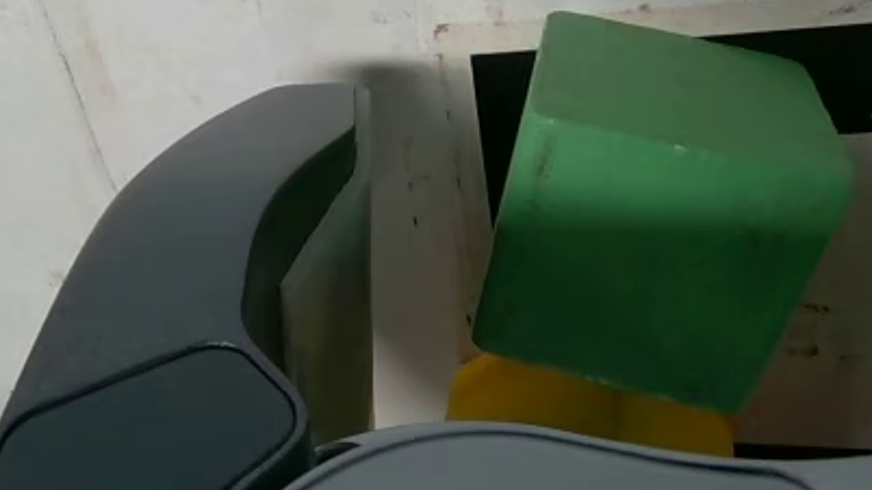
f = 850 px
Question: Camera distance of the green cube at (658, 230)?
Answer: Maybe 0.103 metres.

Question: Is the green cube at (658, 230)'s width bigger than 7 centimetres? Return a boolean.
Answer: false

